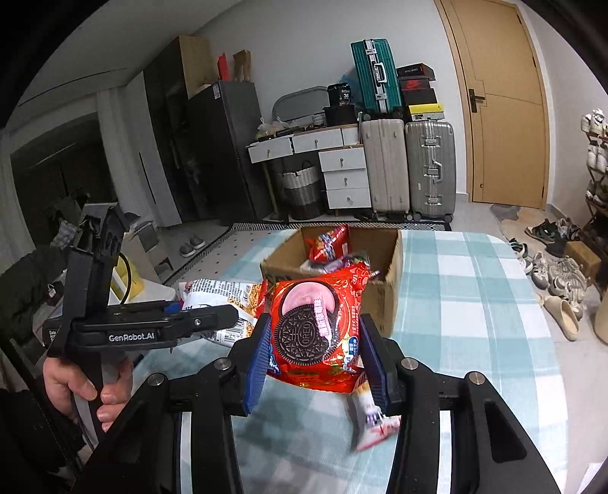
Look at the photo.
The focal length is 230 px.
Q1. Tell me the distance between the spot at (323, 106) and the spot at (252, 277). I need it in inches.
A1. Around 74.3 in.

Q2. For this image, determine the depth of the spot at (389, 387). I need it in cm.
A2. Around 6.6 cm.

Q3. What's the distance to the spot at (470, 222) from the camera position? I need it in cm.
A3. Around 148.6 cm.

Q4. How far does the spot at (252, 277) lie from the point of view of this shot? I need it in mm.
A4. Around 531 mm.

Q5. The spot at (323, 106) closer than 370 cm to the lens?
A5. Yes.

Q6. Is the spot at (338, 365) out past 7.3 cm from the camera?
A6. Yes.

